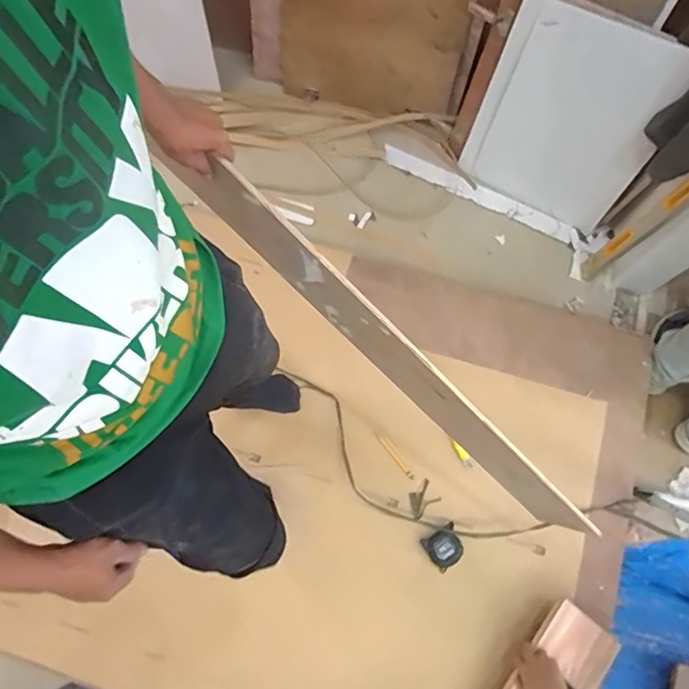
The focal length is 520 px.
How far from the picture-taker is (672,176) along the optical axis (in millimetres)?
1208

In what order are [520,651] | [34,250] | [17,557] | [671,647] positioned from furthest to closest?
1. [671,647]
2. [520,651]
3. [17,557]
4. [34,250]

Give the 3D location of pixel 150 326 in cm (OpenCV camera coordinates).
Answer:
(-14.7, -1.4, 38.6)

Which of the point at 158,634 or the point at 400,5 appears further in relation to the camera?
the point at 400,5

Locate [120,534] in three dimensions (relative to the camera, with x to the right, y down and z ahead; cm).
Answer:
(-25.3, 21.5, 57.8)

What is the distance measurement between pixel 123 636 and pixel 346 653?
0.53m

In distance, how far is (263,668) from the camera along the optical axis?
3.976 feet

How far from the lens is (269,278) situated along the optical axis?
139.7cm

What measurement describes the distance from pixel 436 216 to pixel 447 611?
110.4 centimetres

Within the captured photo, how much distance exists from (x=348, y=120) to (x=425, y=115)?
246 mm

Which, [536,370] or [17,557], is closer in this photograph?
[17,557]

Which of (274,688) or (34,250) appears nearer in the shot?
(34,250)

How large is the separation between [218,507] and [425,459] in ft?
2.54

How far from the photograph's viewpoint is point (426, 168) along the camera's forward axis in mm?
1666

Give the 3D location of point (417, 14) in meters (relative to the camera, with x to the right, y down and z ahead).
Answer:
(0.202, -0.914, 1.431)

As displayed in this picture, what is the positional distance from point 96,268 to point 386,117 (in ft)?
5.09

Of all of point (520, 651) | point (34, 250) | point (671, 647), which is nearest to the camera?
point (34, 250)

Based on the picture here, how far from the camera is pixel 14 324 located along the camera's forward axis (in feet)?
0.91

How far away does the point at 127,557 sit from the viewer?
2.036ft

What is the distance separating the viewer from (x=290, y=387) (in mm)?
1389

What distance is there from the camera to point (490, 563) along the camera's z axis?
49.37 inches

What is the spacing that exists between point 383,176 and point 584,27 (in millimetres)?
662

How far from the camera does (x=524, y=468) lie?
89.7cm
